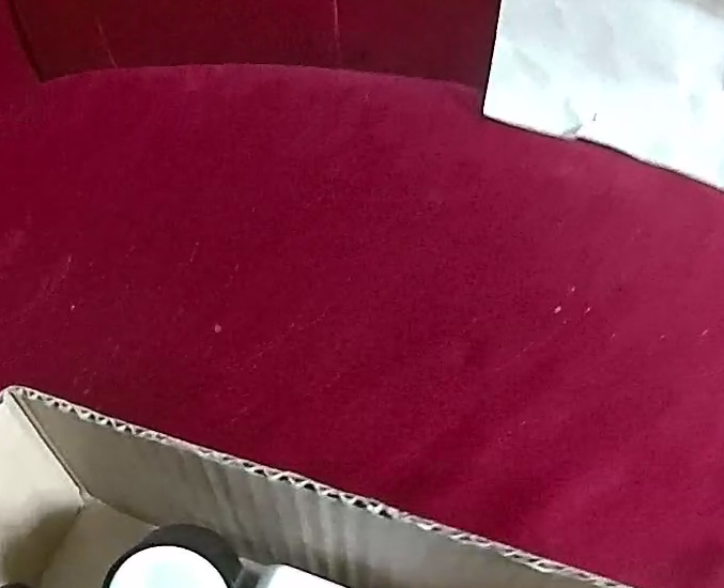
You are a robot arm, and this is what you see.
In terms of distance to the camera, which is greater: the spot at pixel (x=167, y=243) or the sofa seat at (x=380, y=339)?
The spot at pixel (x=167, y=243).

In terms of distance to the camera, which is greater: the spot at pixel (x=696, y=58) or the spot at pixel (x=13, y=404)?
The spot at pixel (x=696, y=58).

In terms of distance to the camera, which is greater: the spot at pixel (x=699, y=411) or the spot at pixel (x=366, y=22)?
The spot at pixel (x=366, y=22).

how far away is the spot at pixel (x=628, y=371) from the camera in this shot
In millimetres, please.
247 millimetres.

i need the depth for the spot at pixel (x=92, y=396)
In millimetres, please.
244 millimetres.

